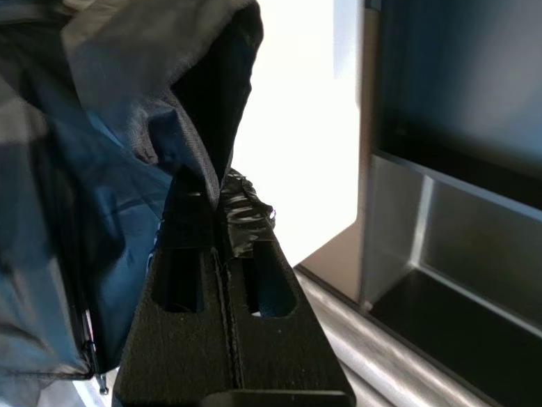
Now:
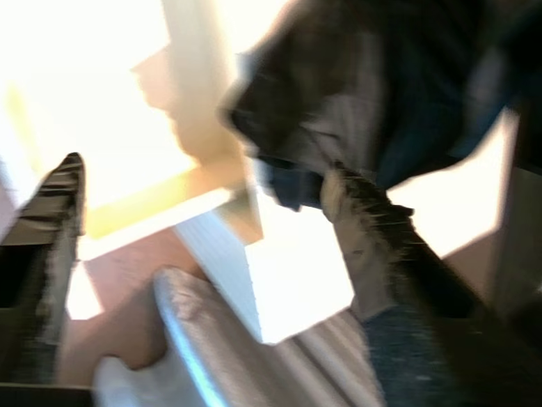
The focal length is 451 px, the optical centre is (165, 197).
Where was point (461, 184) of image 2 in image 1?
[320, 177]
